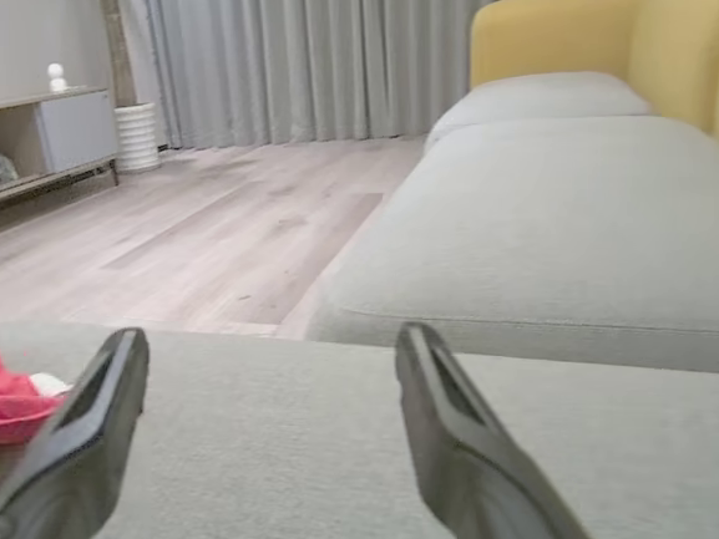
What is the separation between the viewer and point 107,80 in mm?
3483

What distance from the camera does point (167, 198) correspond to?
8.859 feet

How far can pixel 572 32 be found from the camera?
8.810 ft

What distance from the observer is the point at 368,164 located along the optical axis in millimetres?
3035

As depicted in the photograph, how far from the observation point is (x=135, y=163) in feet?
11.033

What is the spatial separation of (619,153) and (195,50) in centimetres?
343.8

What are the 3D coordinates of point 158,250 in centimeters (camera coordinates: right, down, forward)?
(-66.5, -6.2, 197.7)

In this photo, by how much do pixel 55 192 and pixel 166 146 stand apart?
1209 millimetres

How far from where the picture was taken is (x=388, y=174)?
108.92 inches

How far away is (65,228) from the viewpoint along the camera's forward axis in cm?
235.7

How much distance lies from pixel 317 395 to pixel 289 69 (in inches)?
146.21

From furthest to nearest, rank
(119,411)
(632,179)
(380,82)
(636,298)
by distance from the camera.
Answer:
1. (380,82)
2. (632,179)
3. (636,298)
4. (119,411)

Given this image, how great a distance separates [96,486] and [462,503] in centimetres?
4.9

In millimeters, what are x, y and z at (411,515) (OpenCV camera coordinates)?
(23, 110, 275)

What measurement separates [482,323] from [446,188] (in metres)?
0.378

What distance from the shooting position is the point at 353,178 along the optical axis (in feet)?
9.123

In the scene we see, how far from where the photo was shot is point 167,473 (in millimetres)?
307

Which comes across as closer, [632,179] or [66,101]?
[632,179]

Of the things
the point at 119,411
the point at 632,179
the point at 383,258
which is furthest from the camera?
the point at 632,179

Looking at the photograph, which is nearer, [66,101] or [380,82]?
[66,101]

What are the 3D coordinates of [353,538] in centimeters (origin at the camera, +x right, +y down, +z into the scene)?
(-0.3, 11.6, 26.2)

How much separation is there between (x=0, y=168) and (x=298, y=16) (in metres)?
1.988

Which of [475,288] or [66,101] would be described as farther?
[66,101]
